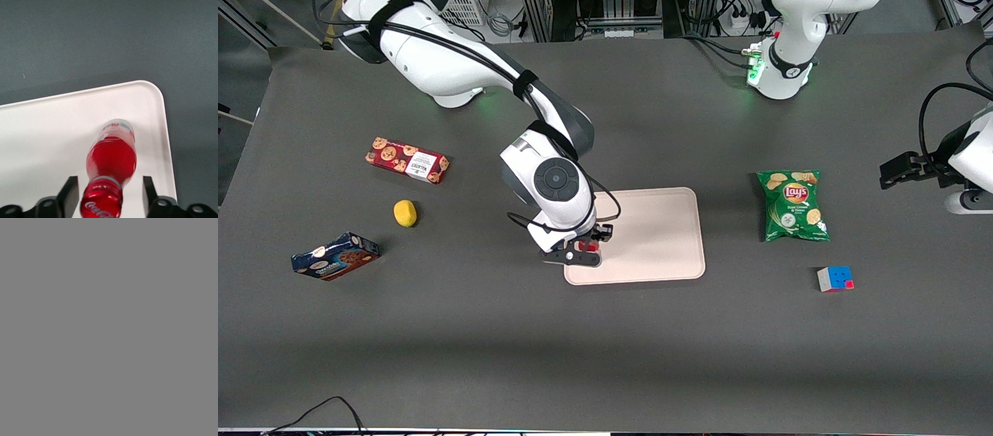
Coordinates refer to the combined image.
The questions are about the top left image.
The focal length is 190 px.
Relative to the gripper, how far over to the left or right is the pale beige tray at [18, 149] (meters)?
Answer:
left: 0.157 m
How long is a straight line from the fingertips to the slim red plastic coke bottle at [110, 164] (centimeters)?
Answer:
around 1.7 cm
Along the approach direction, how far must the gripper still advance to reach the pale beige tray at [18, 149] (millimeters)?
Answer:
around 154 mm
